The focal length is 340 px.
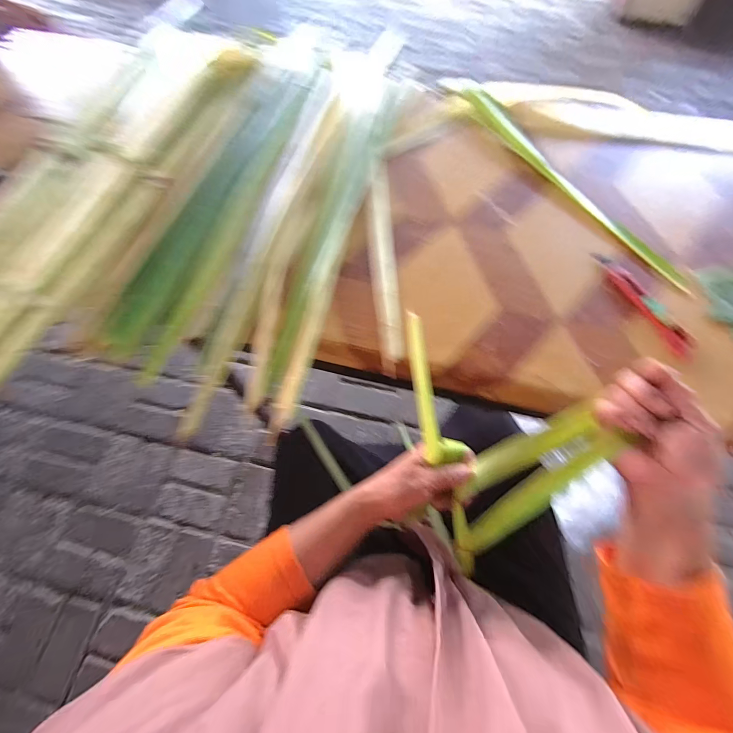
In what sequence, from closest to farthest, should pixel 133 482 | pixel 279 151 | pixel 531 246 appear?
pixel 531 246
pixel 279 151
pixel 133 482

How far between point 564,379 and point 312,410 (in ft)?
2.711

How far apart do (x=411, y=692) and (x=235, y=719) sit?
10.8cm

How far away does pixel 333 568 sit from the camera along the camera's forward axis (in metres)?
0.342

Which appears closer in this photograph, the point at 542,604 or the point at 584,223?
the point at 542,604

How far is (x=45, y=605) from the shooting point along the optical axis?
3.064 feet

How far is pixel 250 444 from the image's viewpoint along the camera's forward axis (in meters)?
1.080

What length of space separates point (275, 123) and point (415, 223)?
0.306 meters

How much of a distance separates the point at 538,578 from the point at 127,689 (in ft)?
1.477

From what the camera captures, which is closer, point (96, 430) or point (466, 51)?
point (96, 430)

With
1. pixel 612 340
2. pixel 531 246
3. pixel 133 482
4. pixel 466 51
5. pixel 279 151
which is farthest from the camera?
pixel 466 51

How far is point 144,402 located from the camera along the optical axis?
1130 mm

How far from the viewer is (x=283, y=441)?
0.630 metres

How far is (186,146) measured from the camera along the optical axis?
1.724 ft

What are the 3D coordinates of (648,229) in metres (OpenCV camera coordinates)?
(0.421, -0.204, 0.505)

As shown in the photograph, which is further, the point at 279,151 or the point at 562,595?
the point at 279,151

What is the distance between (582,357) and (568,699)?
319mm

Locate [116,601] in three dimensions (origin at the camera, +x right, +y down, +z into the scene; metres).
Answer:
(-0.674, 0.635, 0.914)

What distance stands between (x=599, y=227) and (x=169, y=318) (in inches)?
24.02

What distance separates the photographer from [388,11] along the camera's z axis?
2047 millimetres

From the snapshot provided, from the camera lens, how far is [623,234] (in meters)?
0.494

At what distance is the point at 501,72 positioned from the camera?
6.445 feet

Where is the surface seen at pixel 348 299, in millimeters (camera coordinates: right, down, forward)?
(-24, -88, 449)
